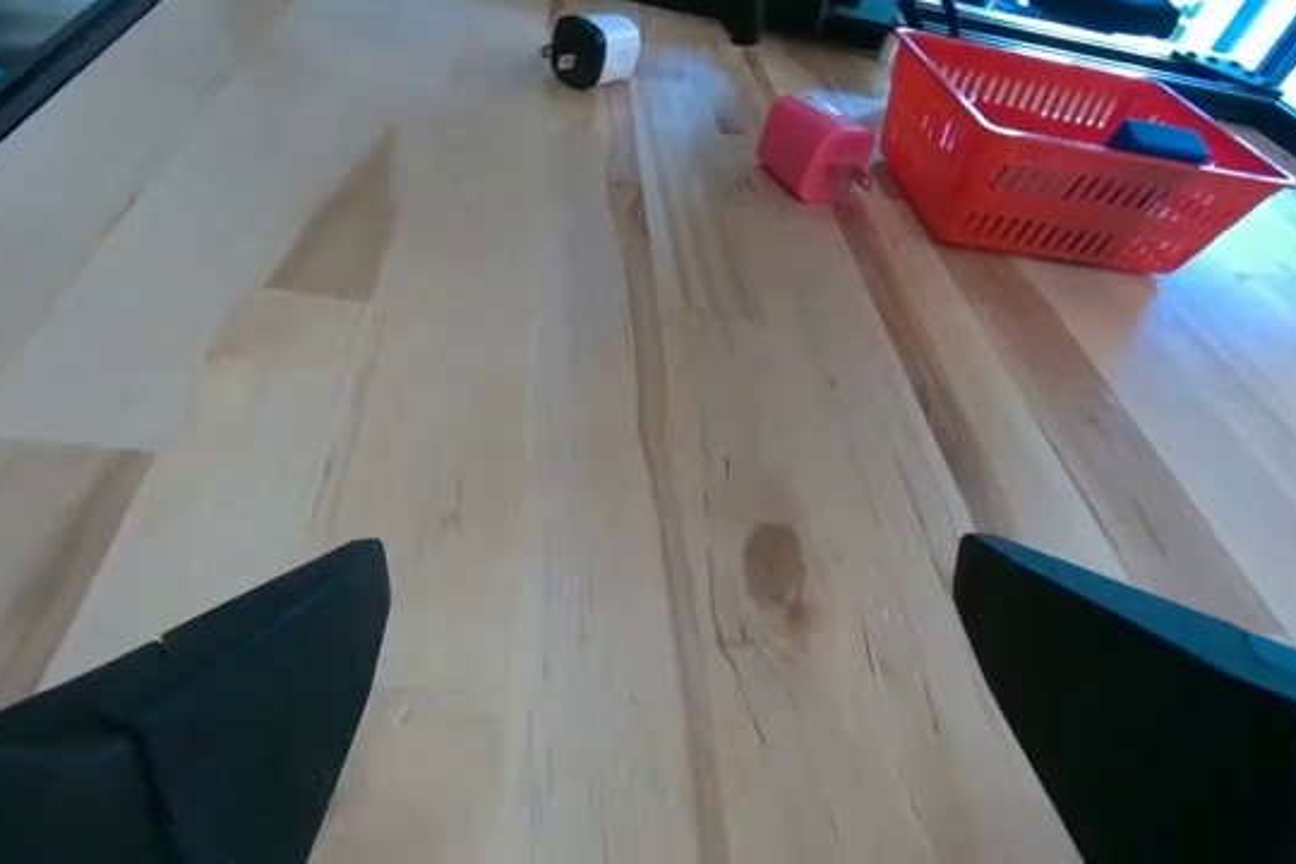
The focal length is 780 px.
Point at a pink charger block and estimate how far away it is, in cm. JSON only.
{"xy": [817, 147], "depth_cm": 33.3}
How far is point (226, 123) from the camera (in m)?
0.302
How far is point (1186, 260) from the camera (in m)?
0.354
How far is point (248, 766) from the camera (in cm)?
7.1
